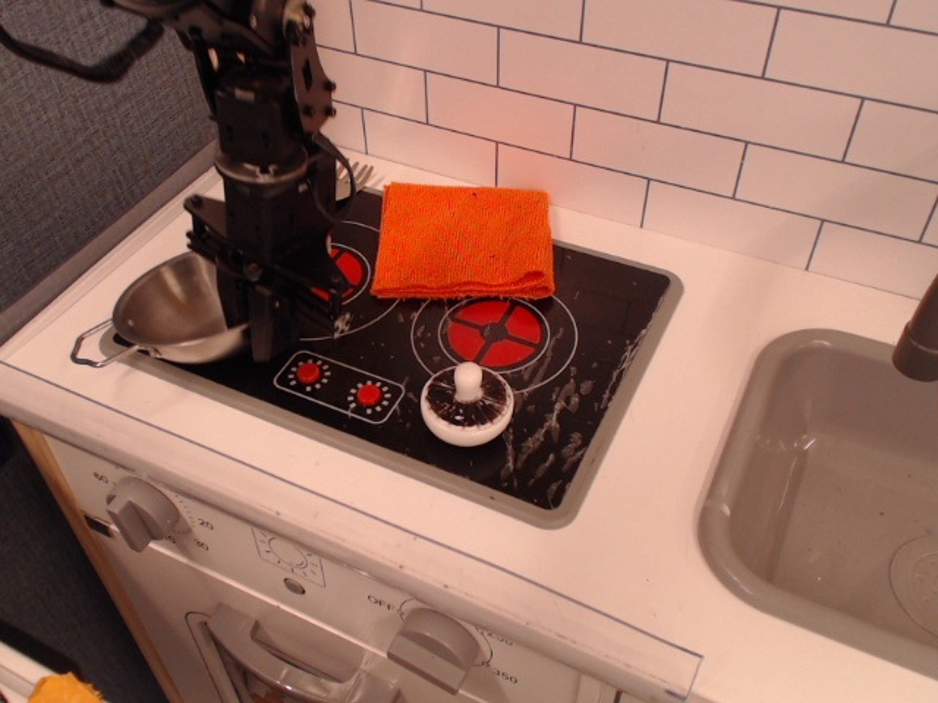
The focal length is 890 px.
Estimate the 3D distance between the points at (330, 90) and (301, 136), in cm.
2.9
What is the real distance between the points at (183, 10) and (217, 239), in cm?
16.2
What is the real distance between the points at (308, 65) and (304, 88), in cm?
1.0
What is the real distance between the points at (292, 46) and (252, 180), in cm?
6.1
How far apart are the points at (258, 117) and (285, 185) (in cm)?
3.4
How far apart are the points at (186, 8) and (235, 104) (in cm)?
7.1
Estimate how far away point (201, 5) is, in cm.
29.4
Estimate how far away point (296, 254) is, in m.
0.41
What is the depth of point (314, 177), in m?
0.40
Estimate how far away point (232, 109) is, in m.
0.37
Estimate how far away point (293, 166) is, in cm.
38.5
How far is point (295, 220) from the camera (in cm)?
40.7
